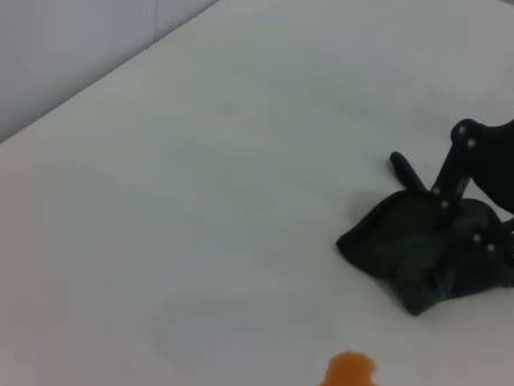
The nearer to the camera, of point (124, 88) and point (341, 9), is point (124, 88).
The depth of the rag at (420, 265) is 44 cm.
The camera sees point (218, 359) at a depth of 39 cm.
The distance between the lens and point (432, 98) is 64 cm.
